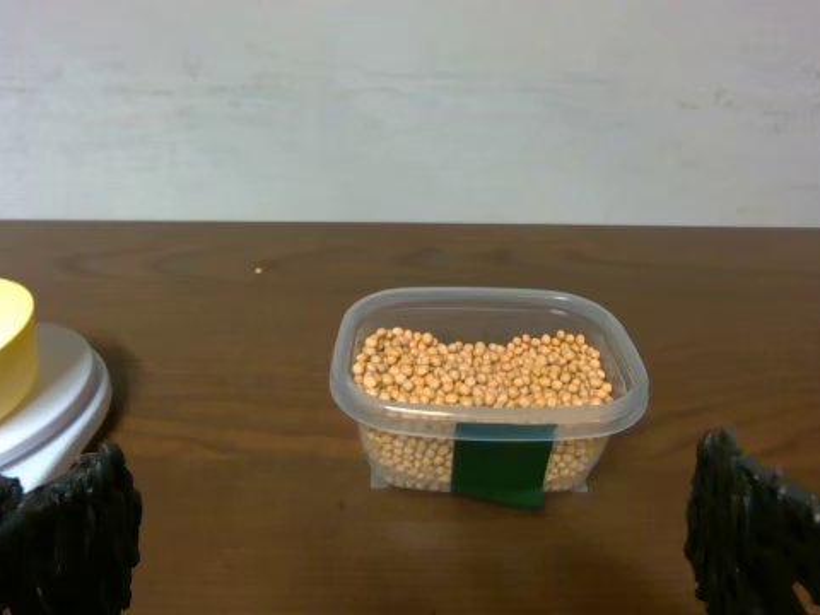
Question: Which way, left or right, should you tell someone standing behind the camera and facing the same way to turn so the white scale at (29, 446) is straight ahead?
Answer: Left.

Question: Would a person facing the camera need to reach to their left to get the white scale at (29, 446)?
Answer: No.

